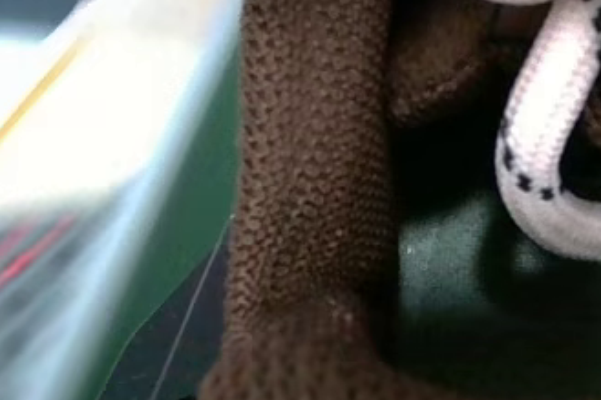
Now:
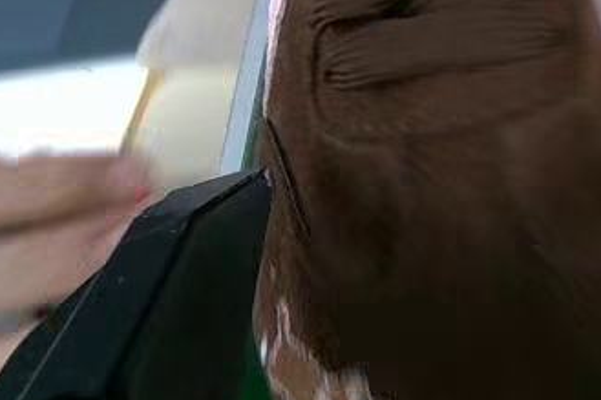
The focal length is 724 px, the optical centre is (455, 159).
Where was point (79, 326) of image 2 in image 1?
on the gripper
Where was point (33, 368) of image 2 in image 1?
on the gripper
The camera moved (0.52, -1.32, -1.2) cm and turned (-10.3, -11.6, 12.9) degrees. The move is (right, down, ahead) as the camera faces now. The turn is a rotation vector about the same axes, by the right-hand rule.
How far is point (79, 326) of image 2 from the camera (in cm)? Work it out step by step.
In image 1: it moves with the camera, so can't triangulate
Depth ≈ 6.6 cm
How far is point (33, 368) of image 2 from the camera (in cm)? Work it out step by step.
In image 1: it moves with the camera, so can't triangulate
Depth ≈ 6.3 cm
